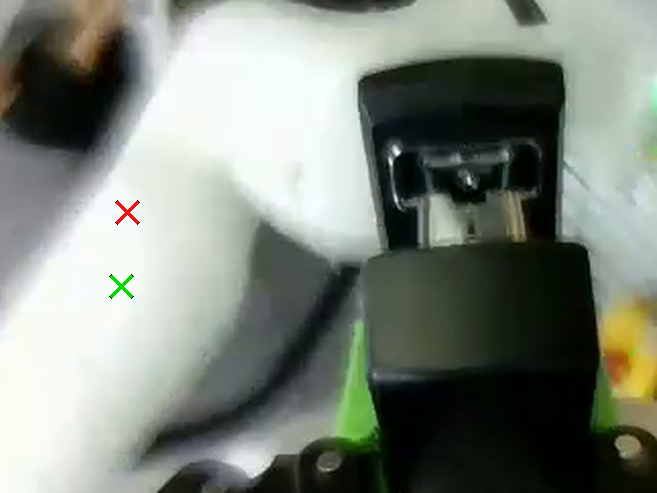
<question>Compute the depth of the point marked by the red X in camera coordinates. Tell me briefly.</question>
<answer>Approximately 42.0 centimeters.</answer>
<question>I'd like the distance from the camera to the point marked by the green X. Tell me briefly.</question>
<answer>Around 41.3 centimeters.</answer>
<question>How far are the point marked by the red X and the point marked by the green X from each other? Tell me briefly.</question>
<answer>About 4.2 centimeters, straight-line.</answer>
